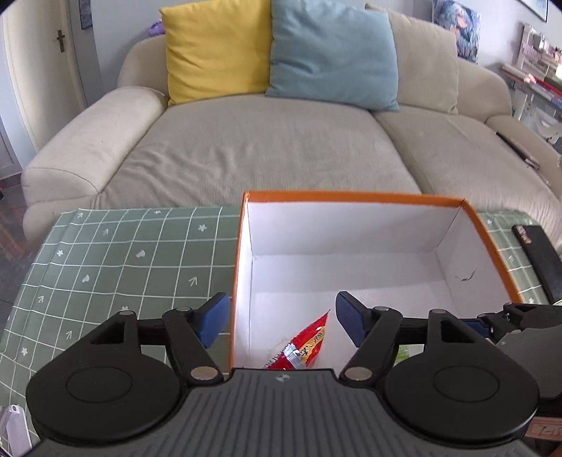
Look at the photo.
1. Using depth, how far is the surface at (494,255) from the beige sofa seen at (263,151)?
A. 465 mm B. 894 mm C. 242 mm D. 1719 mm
A
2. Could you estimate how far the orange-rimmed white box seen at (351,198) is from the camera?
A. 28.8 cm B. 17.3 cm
A
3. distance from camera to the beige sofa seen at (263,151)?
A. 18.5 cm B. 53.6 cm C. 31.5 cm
B
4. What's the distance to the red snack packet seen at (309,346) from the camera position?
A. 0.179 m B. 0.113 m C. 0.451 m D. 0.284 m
A
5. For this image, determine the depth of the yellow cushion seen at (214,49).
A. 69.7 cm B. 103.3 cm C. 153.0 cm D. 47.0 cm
A
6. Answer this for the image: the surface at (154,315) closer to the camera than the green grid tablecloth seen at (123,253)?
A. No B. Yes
B
